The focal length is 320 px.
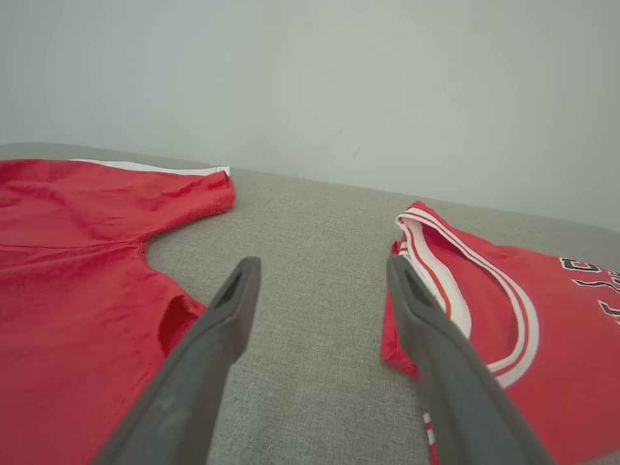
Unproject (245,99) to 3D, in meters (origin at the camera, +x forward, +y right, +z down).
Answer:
(0.574, -0.115, -0.239)

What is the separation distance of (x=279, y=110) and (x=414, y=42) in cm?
24.6

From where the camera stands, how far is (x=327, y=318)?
22.2 cm

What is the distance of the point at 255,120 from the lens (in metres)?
0.59

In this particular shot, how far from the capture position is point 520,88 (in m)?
0.46

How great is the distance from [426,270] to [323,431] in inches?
4.99

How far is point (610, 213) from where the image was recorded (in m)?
0.51

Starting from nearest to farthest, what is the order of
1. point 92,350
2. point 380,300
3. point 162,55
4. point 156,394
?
point 156,394 < point 92,350 < point 380,300 < point 162,55

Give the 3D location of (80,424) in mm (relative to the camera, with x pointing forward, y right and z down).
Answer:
(164, -117, 98)

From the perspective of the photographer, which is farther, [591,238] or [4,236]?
[591,238]

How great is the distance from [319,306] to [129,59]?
619mm

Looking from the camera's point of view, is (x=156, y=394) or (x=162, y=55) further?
(x=162, y=55)

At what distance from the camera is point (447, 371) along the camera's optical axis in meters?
0.06

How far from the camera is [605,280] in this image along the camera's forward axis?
236mm

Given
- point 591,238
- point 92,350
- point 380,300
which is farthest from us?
point 591,238

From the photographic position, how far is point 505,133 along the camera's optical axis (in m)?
0.49

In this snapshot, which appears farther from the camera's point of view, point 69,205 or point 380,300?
point 69,205

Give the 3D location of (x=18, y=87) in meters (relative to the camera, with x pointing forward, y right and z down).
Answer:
(0.689, -0.627, -0.312)

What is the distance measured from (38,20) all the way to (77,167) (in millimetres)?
481

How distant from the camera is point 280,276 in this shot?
0.828 ft

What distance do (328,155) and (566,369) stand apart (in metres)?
0.49

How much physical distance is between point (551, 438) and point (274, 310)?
0.17m

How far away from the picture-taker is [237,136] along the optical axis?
617mm
